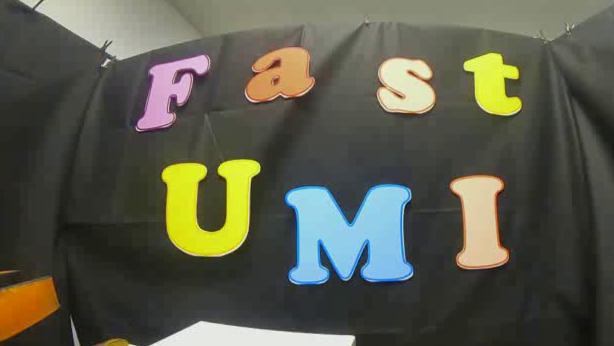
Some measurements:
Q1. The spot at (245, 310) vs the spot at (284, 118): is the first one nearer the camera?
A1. Yes

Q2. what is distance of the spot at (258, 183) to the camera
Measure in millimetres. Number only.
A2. 900

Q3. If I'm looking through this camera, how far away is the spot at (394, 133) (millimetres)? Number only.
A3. 882

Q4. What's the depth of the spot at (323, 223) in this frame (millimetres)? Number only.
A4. 845

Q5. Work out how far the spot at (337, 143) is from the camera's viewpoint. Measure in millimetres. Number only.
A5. 898

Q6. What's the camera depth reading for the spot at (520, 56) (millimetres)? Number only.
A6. 881

